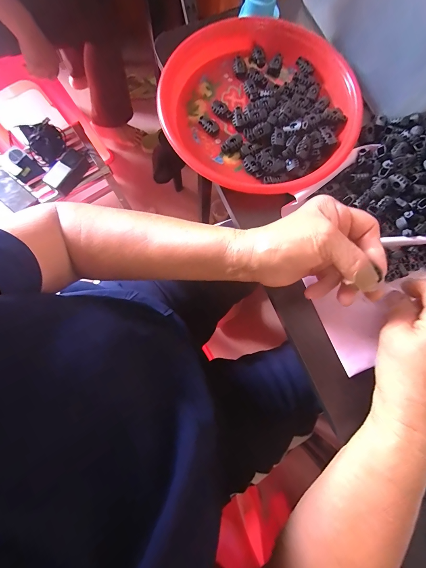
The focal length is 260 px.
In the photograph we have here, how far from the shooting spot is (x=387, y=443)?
0.210 metres

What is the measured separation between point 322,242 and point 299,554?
271 mm

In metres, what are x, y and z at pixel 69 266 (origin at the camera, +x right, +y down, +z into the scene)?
(-0.168, -0.020, 0.303)

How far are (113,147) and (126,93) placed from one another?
0.749ft

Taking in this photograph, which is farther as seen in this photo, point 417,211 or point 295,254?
point 417,211

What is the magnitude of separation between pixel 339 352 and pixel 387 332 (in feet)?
0.187

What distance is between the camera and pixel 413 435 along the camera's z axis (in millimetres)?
202

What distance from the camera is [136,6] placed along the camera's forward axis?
2.853 feet

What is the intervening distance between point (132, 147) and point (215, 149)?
1002mm

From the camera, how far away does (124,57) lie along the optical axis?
1.076m

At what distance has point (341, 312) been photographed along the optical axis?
0.290m

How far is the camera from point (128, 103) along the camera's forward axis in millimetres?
1040

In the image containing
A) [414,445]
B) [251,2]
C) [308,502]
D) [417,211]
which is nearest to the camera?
[414,445]

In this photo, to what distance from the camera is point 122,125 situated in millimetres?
1104

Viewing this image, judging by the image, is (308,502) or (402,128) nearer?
(308,502)

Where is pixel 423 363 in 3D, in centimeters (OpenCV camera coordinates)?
(16.3, 6.2, 20.1)

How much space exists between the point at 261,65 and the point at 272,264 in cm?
29.5

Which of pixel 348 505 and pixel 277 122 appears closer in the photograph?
pixel 348 505

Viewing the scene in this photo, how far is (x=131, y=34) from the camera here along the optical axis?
0.984 m

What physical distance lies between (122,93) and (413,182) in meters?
1.101

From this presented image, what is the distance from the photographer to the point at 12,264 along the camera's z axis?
8.06 inches

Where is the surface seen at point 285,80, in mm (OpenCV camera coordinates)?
(94, -266, 338)

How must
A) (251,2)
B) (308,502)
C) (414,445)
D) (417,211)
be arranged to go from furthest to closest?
(251,2)
(417,211)
(308,502)
(414,445)
